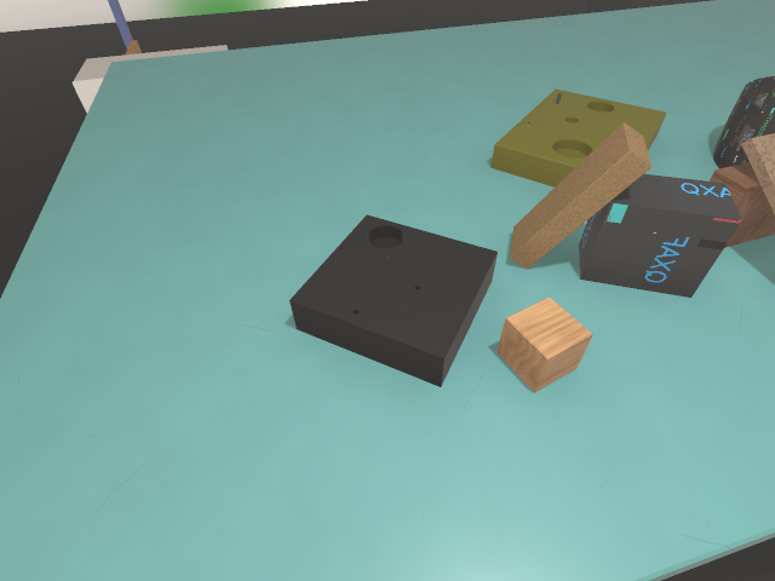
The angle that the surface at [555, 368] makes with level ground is 90 deg.
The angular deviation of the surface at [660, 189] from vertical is 90 deg.
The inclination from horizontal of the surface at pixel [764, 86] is 90 deg.
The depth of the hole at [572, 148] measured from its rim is 1.1 centimetres.
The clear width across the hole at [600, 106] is 3.3 centimetres.
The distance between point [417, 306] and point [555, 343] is 9.4 centimetres.
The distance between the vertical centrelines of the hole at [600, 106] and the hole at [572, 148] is 12.7 centimetres.
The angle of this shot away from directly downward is 45 deg.
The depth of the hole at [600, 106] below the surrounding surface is 1.0 centimetres.
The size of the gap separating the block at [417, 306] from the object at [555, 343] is 2.6 centimetres.
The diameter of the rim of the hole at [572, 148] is 4.2 centimetres.
